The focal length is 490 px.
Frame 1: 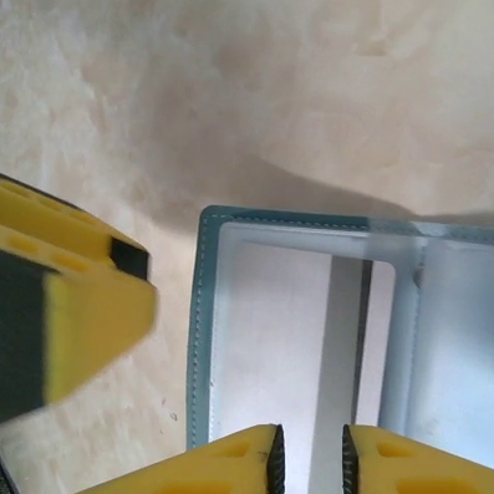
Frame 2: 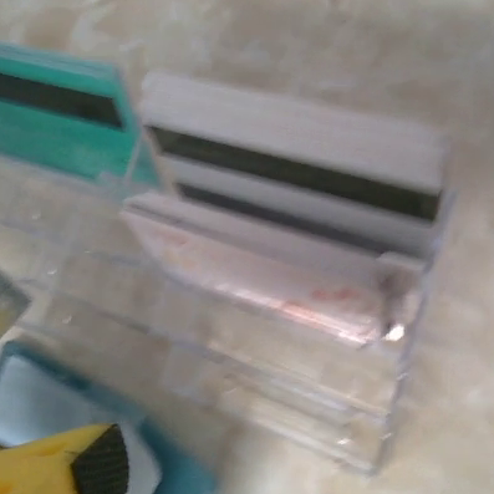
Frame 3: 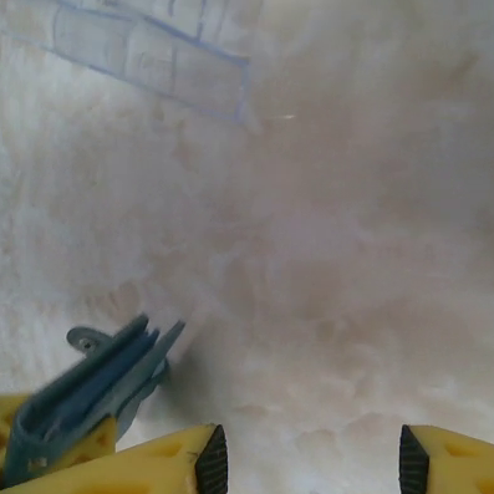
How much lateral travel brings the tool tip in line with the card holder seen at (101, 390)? Left: 0.08 m
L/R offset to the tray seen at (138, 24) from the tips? Left: 0.08 m
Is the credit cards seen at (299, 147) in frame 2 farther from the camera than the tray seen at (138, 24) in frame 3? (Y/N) N
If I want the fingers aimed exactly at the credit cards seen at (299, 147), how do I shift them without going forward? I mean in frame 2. Left: 0.00 m; up: 0.05 m
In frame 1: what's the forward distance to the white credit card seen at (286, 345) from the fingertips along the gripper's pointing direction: 0.06 m
